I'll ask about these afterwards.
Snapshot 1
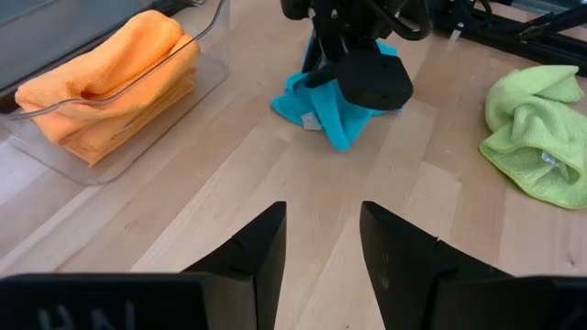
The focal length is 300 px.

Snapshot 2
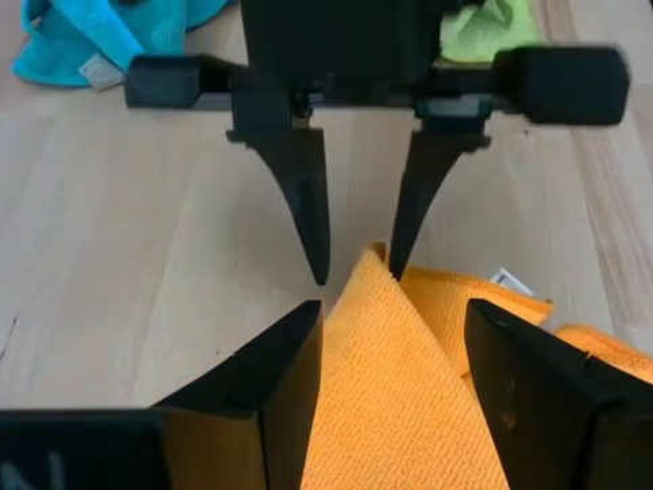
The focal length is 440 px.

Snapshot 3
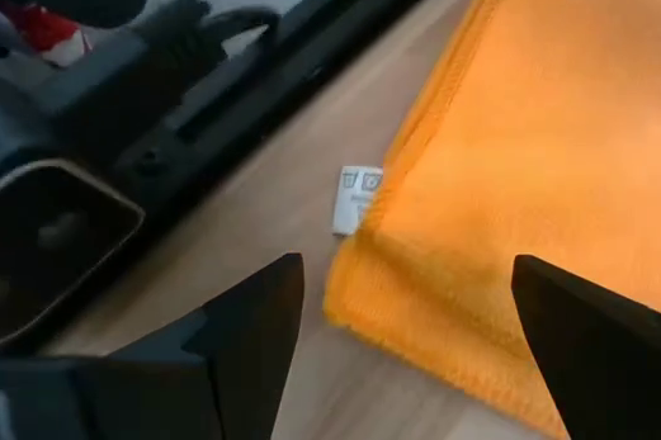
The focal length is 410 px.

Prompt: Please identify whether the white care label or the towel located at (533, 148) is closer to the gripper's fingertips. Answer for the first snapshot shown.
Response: white care label

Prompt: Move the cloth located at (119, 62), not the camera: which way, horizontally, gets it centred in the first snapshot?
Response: right

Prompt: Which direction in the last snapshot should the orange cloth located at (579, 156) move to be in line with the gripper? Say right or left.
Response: left

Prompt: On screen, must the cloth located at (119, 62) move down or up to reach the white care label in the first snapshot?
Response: down

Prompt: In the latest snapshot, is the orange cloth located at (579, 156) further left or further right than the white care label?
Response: right

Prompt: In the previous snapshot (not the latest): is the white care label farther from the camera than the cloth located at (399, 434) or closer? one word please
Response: farther

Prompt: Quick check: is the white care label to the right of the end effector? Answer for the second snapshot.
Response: no

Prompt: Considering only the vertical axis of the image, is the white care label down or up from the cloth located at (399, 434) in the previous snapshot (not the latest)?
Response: up

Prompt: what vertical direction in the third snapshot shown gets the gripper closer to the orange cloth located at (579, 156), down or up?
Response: up

